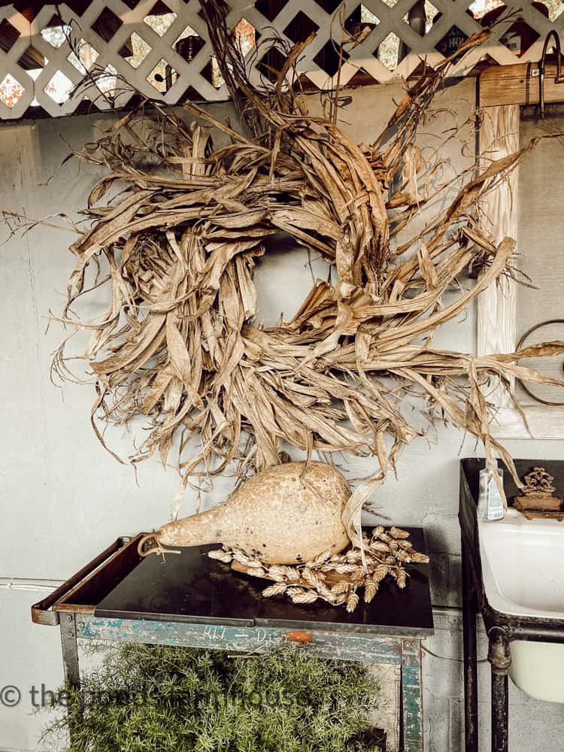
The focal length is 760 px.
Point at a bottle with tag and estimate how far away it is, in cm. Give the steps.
Position in the image: (490, 496)
Edges: (489, 468), (491, 521)
Size in the image = sqrt((491 - 489)^2 + (521 - 468)^2) = 53 px
Actual size: about 14.0 cm
Depth = focal length * actual size / size in the image = 760 * 14.0 / 53 = 200.8 cm
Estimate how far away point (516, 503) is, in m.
2.047
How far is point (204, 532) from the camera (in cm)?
201.7
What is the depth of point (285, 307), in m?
2.331
